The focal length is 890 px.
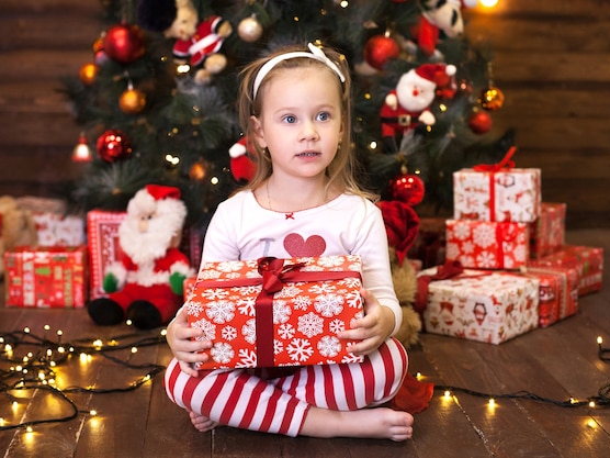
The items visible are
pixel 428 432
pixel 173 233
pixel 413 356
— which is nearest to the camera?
pixel 428 432

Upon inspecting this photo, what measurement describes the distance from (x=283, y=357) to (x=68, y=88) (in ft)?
6.29

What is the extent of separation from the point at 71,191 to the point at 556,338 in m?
1.69

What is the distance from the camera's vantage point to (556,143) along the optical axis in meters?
3.73

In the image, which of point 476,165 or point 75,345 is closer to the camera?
point 75,345

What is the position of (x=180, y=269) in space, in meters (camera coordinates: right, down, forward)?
(-0.36, 0.12, 2.60)

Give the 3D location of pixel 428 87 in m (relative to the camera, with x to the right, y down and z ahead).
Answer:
(0.36, -0.41, 2.58)

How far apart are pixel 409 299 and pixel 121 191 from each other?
3.15ft

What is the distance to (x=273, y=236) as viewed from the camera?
1.79 metres

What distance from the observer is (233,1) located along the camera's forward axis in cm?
271

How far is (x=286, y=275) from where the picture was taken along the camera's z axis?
5.24 feet

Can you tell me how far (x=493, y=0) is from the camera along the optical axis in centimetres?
294

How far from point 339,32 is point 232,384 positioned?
4.23 feet

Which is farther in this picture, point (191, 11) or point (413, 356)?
point (191, 11)

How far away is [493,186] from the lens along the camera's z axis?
253 cm

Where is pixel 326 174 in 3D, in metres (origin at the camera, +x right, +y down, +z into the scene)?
(0.05, -0.12, 1.91)

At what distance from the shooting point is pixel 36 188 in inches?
142

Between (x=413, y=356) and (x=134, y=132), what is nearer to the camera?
(x=413, y=356)

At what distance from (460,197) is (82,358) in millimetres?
1155

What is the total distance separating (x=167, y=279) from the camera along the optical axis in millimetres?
2607

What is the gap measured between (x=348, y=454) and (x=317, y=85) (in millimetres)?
698

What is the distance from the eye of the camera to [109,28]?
10.1ft

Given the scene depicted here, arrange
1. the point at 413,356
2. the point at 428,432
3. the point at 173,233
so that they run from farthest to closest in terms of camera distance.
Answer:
the point at 173,233
the point at 413,356
the point at 428,432
